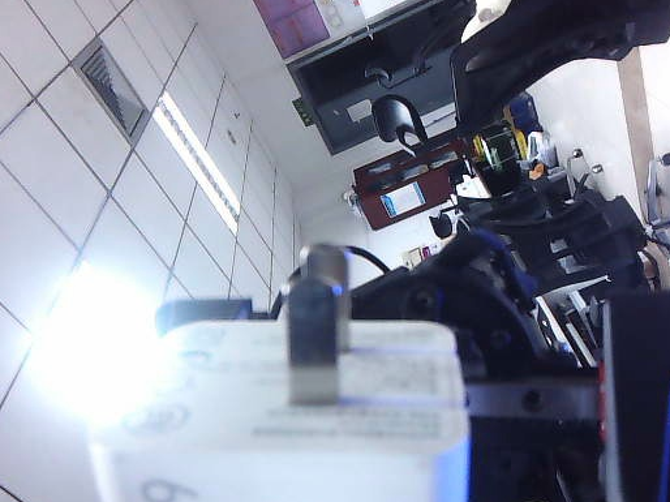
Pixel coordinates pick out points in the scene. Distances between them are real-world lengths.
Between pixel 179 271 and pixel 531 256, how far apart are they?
2.202m

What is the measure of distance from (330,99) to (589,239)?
390.6 centimetres

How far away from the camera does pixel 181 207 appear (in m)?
4.244

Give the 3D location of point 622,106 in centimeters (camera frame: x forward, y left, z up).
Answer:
(326.5, -161.2, 81.3)

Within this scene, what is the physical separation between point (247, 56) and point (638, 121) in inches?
166.81

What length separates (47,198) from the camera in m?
2.930

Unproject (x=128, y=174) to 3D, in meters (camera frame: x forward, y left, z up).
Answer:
(3.730, 1.256, 0.468)

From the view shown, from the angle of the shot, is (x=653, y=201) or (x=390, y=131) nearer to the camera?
(x=390, y=131)

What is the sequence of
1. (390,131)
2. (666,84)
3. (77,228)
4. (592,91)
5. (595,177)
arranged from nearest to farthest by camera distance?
(390,131)
(666,84)
(77,228)
(592,91)
(595,177)

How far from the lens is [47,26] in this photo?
3526 mm

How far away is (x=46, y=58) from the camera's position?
11.185ft

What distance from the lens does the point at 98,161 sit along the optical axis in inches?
137.25

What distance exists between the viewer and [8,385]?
2.284 m

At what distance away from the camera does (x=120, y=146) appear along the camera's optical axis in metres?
3.781

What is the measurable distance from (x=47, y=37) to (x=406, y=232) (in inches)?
152.05

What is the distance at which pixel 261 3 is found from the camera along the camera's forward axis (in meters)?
6.170

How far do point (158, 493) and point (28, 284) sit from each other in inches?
110.46

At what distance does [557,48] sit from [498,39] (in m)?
0.200

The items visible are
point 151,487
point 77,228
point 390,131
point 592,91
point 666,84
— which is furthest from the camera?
point 592,91

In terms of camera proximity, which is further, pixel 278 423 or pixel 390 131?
pixel 390 131

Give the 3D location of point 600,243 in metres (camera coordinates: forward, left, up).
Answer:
(3.191, -1.461, 0.044)

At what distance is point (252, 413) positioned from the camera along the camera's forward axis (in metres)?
0.077

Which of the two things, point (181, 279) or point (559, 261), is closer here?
point (559, 261)
